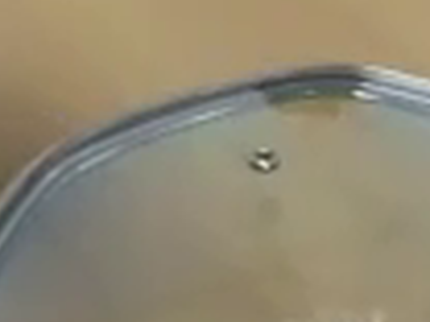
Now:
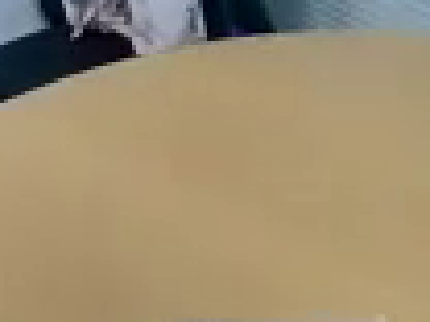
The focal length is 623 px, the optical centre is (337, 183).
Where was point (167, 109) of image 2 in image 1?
out of view
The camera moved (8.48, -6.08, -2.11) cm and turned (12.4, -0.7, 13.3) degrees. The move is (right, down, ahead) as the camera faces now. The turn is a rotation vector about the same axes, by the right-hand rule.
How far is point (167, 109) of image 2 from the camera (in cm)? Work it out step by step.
In image 1: out of view, so can't triangulate
Estimated depth ≈ 51.1 cm
